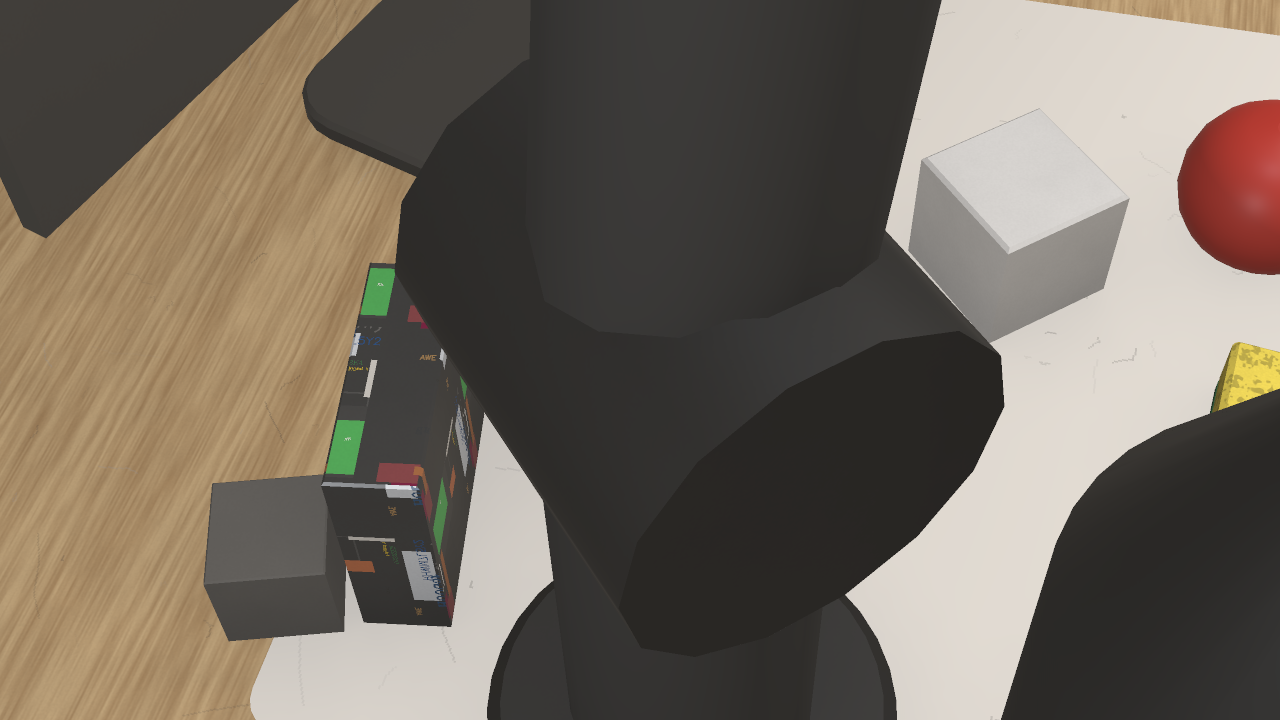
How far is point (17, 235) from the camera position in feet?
2.085

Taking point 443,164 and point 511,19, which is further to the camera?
point 511,19

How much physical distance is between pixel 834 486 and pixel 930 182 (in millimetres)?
279

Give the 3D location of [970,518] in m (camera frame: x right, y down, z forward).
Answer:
(0.105, 0.050, 0.547)

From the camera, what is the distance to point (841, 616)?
48.8 cm

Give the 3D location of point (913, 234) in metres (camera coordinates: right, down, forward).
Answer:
(0.096, -0.044, 0.606)

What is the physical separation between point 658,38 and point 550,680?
26.5 centimetres

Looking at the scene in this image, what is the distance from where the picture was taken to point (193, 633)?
0.532 metres

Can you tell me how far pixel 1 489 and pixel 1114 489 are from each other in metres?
0.414

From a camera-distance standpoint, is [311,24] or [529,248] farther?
[311,24]

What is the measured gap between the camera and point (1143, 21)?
68.8 cm

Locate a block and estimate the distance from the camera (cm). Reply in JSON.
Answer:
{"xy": [1015, 224], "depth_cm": 55.8}

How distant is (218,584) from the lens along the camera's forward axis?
1.642 feet

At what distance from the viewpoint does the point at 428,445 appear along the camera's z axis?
47.8 cm

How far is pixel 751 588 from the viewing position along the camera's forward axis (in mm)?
332

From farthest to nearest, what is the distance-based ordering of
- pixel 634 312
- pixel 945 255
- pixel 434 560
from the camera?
pixel 945 255 → pixel 434 560 → pixel 634 312

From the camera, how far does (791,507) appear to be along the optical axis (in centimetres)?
31.7

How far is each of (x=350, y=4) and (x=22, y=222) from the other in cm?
29.3
